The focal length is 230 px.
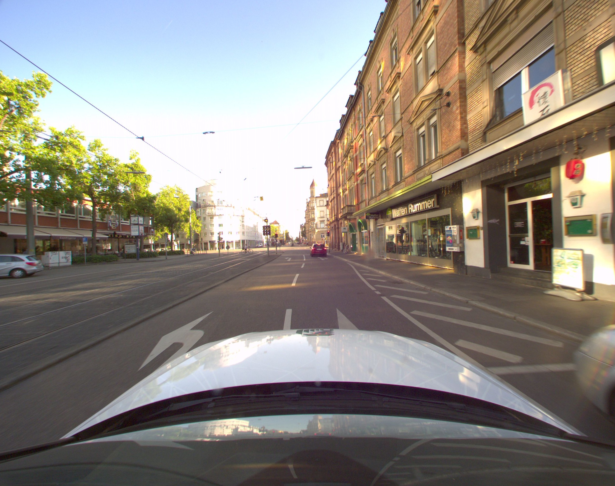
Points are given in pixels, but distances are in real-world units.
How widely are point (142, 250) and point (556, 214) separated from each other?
138 feet

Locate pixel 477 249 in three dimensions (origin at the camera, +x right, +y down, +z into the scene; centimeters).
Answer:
(606, 28, 839)

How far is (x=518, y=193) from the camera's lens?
28.0 feet

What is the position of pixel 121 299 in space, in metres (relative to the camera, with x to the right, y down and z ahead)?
(-5.41, 1.62, 6.53)

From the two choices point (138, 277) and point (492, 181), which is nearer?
point (492, 181)

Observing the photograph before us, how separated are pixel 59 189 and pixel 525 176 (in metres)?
29.8

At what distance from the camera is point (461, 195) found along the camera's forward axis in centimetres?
901

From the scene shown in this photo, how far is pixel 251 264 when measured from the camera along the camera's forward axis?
53.1 feet

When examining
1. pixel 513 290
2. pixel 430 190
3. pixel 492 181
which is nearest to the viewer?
pixel 513 290

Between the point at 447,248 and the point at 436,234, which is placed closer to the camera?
the point at 447,248

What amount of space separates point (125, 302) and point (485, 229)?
37.0 ft

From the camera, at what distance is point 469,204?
8.71 metres

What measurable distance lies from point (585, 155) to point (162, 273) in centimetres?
1729

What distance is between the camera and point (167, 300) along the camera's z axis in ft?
20.0

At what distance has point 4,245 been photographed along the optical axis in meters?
22.7

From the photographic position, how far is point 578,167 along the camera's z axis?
211 inches

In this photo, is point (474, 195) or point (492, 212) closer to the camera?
point (492, 212)

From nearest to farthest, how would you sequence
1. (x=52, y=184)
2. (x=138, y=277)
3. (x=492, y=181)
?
(x=492, y=181), (x=138, y=277), (x=52, y=184)

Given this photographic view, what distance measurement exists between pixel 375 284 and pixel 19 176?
93.3 ft

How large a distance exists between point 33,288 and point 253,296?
1107cm

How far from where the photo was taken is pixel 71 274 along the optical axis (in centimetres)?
1714

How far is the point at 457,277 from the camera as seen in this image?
8458 mm

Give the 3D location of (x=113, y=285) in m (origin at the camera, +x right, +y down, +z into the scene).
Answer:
(-8.09, 1.76, 9.38)
